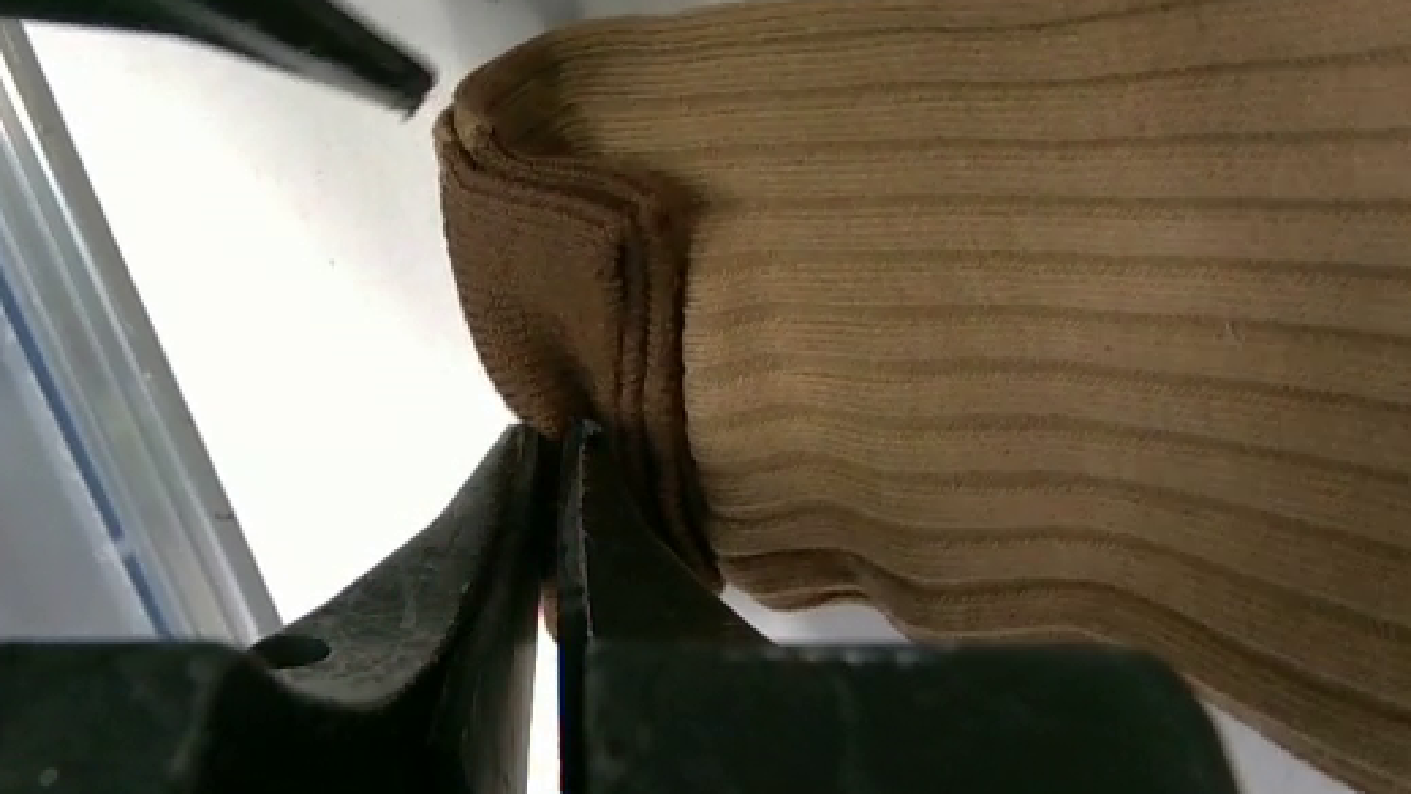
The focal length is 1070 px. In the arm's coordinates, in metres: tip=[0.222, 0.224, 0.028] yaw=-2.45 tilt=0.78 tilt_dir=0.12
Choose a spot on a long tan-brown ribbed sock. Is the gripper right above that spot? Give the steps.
Long tan-brown ribbed sock: at (1045, 338)
Where the gripper would land: (601, 420)
Gap right in the picture ≈ 0.057 m
Gap up in the picture ≈ 0.033 m
Picture right, in the arm's axes = (cos(yaw), sin(yaw)) = (cos(-2.45), sin(-2.45)) = (-0.770, -0.638)
Picture up, in the arm's axes = (-sin(yaw), cos(yaw)) = (0.638, -0.770)
Move = gap right · picture right + gap up · picture up = 0.057 · (-0.770, -0.638) + 0.033 · (0.638, -0.770) = (-0.023, -0.062) m
Goal = tip + move = (0.222, 0.224) + (-0.023, -0.062) = (0.199, 0.162) m
Distance to move = √((-0.023)² + (-0.062)²) = 0.066 m
Lined up (within 0.02 m)? 0.066 ≥ 0.02, so no
